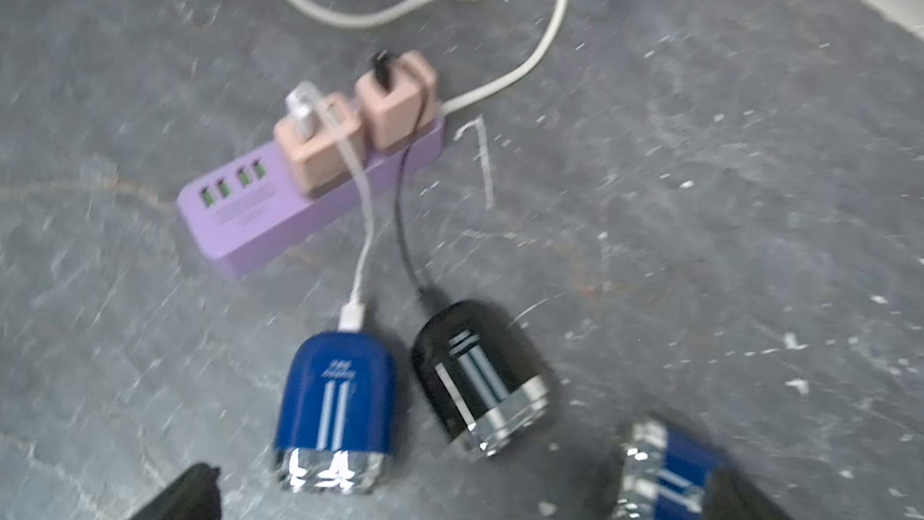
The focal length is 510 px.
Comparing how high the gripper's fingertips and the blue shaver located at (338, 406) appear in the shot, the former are lower.
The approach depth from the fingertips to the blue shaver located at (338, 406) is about 111 millimeters.
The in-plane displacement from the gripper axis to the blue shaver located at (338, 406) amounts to 64 millimeters to the left and 102 millimeters down.
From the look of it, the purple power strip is 282 millimeters from the camera.
